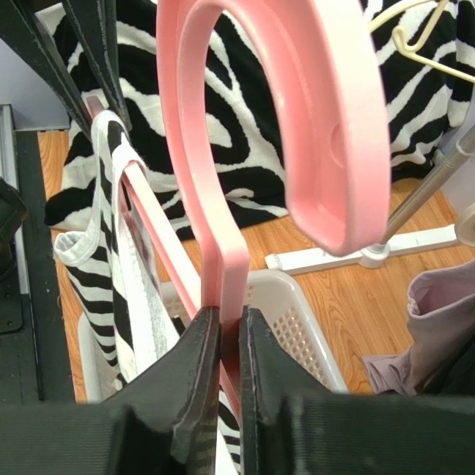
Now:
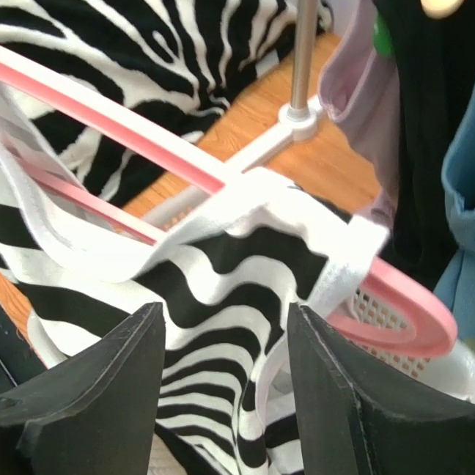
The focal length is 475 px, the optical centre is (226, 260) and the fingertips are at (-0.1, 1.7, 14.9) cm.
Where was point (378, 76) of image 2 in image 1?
[462, 314]
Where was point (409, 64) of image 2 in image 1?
out of view
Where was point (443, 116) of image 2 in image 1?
out of view
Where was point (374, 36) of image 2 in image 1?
out of view
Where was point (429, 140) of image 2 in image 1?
[472, 380]
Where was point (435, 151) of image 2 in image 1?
[471, 389]
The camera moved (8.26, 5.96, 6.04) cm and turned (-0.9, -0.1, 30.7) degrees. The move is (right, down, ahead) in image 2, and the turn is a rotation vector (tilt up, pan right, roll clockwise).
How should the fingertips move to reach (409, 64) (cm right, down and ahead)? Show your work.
In image 1: out of view, so can't triangulate
Depth ≈ 28.2 cm
Right of the camera ≈ 10.9 cm
Down from the camera ≈ -11.8 cm
From the fingertips = (right, down, depth) − fingertips = (10.9, -11.8, 28.2) − (-0.1, 1.7, 14.9) = (11.0, -13.5, 13.3) cm
Between the fingers? no
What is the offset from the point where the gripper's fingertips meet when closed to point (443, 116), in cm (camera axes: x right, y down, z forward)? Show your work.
In image 1: out of view, so can't triangulate
Depth ≈ 31.3 cm
Right of the camera ≈ 14.4 cm
Down from the camera ≈ -9.6 cm
From the fingertips = (right, down, depth) − fingertips = (14.4, -9.6, 31.3) − (-0.1, 1.7, 14.9) = (14.5, -11.3, 16.4) cm
Between the fingers? no
